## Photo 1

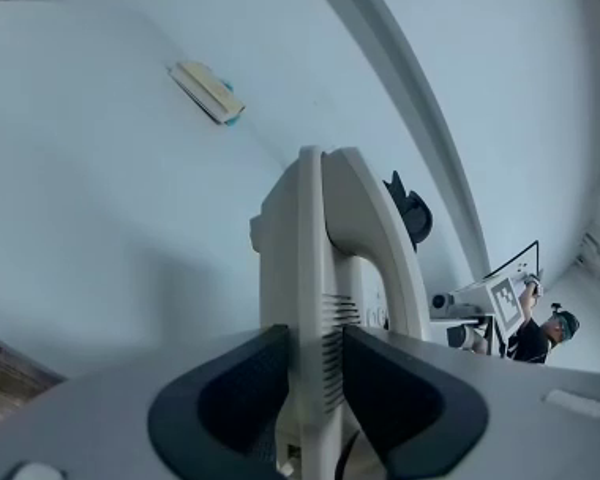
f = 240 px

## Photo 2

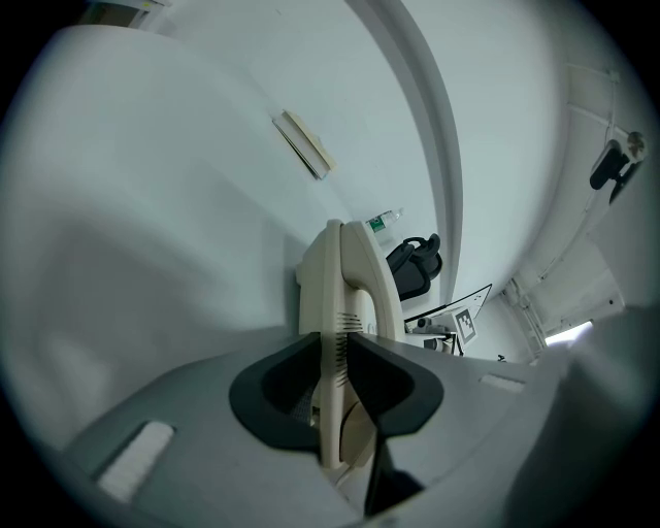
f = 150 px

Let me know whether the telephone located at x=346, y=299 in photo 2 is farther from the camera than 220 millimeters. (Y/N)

N

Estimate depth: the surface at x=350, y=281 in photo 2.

About 115 millimeters

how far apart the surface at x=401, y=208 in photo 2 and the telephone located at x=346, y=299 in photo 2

About 665 millimeters

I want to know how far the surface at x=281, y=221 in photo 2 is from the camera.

About 203 millimeters

